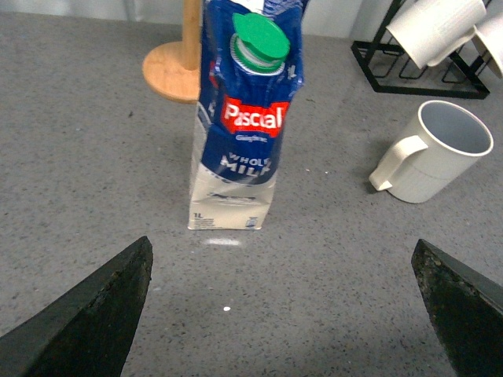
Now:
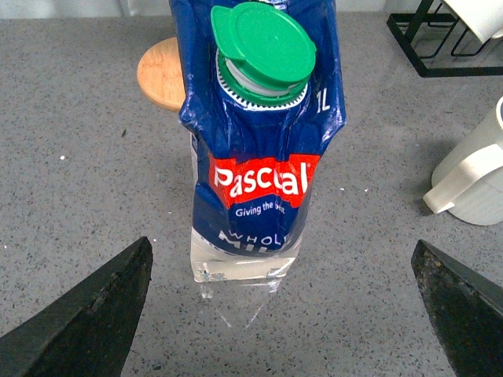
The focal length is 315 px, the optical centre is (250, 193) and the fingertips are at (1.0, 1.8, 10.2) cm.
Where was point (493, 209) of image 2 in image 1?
[418, 188]
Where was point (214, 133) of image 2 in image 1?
[230, 82]
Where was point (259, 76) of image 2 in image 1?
[257, 52]
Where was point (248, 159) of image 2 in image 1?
[247, 104]
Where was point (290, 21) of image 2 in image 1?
[275, 26]
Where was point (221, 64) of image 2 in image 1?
[235, 47]
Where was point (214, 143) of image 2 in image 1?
[229, 88]
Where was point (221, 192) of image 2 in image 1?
[228, 122]
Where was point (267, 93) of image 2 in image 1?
[261, 64]
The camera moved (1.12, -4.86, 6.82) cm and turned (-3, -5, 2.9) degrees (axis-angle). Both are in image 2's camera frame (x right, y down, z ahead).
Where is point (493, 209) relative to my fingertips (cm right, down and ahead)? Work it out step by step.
Same point in image 1: (418, 188)
Lens distortion: small
Corrected for the turn = (418, 188) rotated by (3, 5, -2.9) degrees = (455, 161)
Disparity in y = 161 - 209 = -48 px
Pixels from centre = 161 - 193 = -32 px
Depth = (focal length · move down - pixels from centre · move ahead) / disparity = (315 · (-4.86) - (-32) · 6.82) / (-48) = (-1530.9 - (-218.24)) / (-48) = -1312.66 / (-48) = 27.3 cm
Right of the camera ≈ 21.4 cm
Down from the camera ≈ 1.4 cm
Offset = (right, down, depth) - fingertips = (21.4, 1.4, 27.3) - (1.0, 1.8, 10.2) = (20.4, -0.4, 17.1) cm
Between the fingers? no
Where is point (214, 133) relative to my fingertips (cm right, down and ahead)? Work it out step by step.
Same point in image 1: (230, 82)
Lens distortion: small
Corrected for the turn = (230, 82) rotated by (3, 5, -2.9) degrees = (251, 64)
Disparity in y = 64 - 133 = -69 px
Pixels from centre = 64 - 193 = -129 px
Depth = (focal length · move down - pixels from centre · move ahead) / disparity = (315 · (-4.86) - (-129) · 6.82) / (-69) = (-1530.9 - (-879.78)) / (-69) = -651.12 / (-69) = 9.4 cm
Right of the camera = (x - centre x) · depth / focal length = (214 - 250) · 9.4 / 315 = -1.1 cm
Down from the camera = (y - centre y) · depth / focal length = (133 - 193) · 9.4 / 315 = -1.8 cm
Offset = (right, down, depth) - fingertips = (-1.1, -1.8, 9.4) - (1.0, 1.8, 10.2) = (-2.1, -3.6, -0.8) cm
Between the fingers? no
